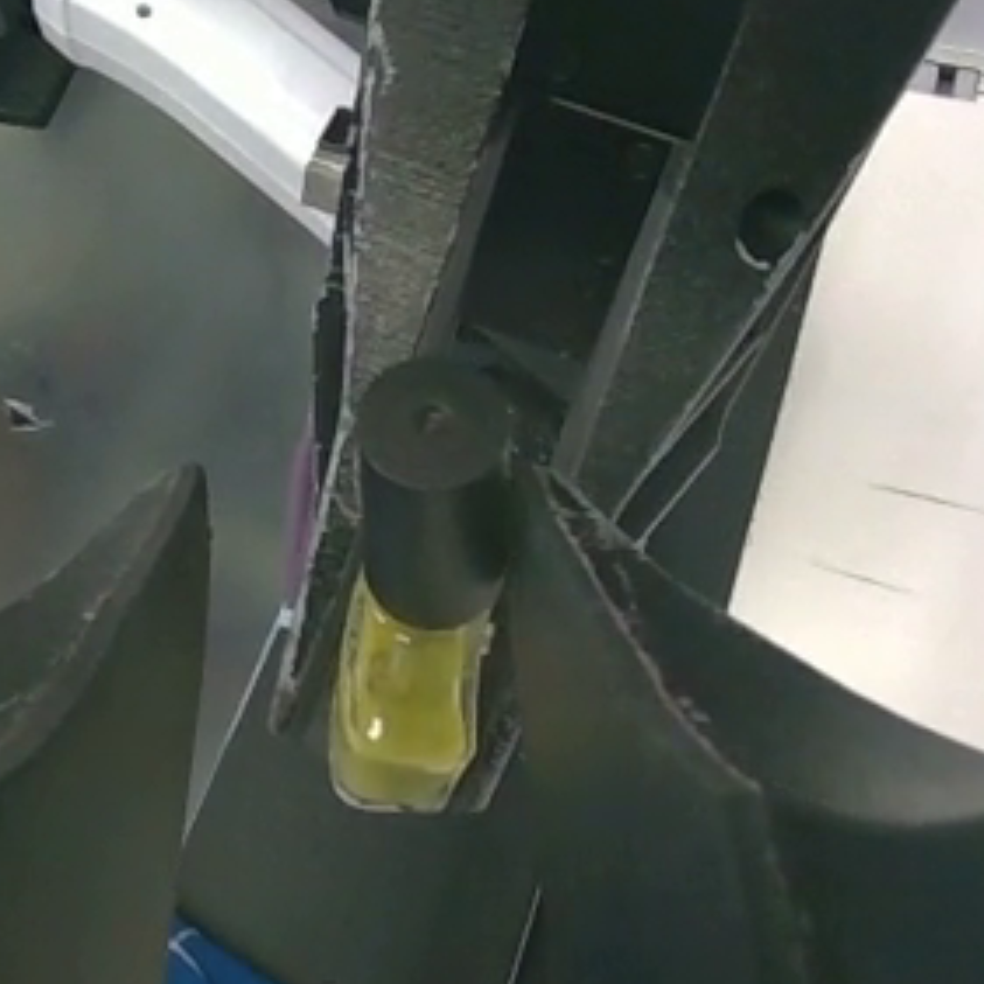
Depth reading at the black round cap at pixel (x=428, y=418) (cm)? Roughly is fine.

The black round cap at pixel (x=428, y=418) sits about 13 cm away.

